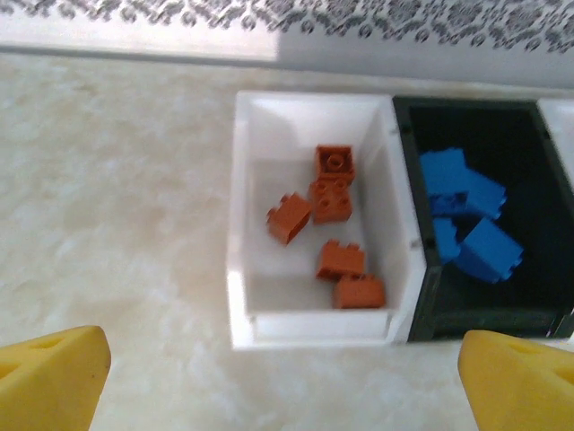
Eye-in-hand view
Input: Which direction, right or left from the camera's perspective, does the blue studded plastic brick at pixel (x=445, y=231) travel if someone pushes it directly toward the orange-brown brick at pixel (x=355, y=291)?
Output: Left.
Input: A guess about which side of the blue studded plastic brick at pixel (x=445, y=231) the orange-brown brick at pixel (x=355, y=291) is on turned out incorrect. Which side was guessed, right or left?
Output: Right.
